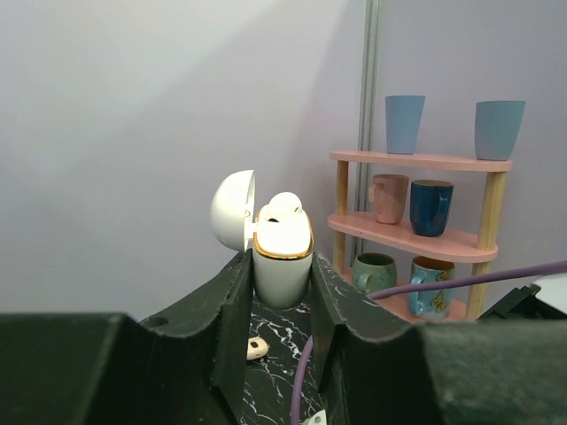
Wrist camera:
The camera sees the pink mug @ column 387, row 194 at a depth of 795 mm.
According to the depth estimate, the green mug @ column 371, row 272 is 777 mm from the camera.
